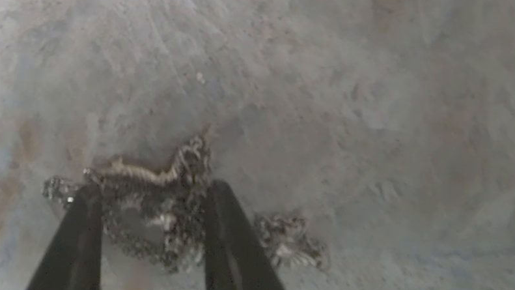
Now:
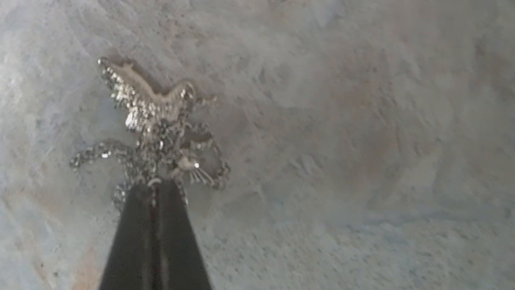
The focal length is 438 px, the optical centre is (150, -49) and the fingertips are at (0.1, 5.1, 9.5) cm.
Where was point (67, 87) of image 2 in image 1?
[139, 86]
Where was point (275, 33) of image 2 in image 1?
[375, 47]
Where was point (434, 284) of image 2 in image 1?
out of view
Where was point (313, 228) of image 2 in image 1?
[381, 256]
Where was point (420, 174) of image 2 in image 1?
[499, 208]
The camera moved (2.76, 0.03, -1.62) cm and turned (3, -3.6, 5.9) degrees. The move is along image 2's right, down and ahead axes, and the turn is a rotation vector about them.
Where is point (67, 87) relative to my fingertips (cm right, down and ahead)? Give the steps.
In image 1: (139, 86)
Lens distortion: small
Without the rotation = (139, 86) rotated by (-3, 3.6, -5.9) degrees = (182, 111)
Shift in x = 182 - 67 = 115 px
Pixels from centre = 182 - 150 = 32 px
Depth = (focal length · move right - pixels from centre · move ahead) / shift = (438 · 2.76 - 32 · (-1.62)) / 115 = (1208.88 - (-51.84)) / 115 = 1260.72 / 115 = 11.0 cm
Right of the camera ≈ -2.1 cm
Down from the camera ≈ 3.2 cm
Offset = (right, down, depth) - fingertips = (-2.1, 3.2, 11.0) - (0.1, 5.1, 9.5) = (-2.2, -1.9, 1.5) cm
Would closing now pinch that exact spot? no
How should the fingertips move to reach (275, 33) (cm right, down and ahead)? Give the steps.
In image 1: (375, 47)
Lens distortion: small
Without the rotation = (375, 47) rotated by (-3, 3.6, -5.9) degrees = (424, 49)
Shift in x = 424 - 275 = 149 px
Pixels from centre = 424 - 150 = 274 px
Depth = (focal length · move right - pixels from centre · move ahead) / shift = (438 · 2.76 - 274 · (-1.62)) / 149 = (1208.88 - (-443.88)) / 149 = 1652.76 / 149 = 11.1 cm
Right of the camera ≈ 3.2 cm
Down from the camera ≈ 1.9 cm
Offset = (right, down, depth) - fingertips = (3.2, 1.9, 11.1) - (0.1, 5.1, 9.5) = (3.1, -3.2, 1.6) cm
Would closing now pinch that exact spot? no
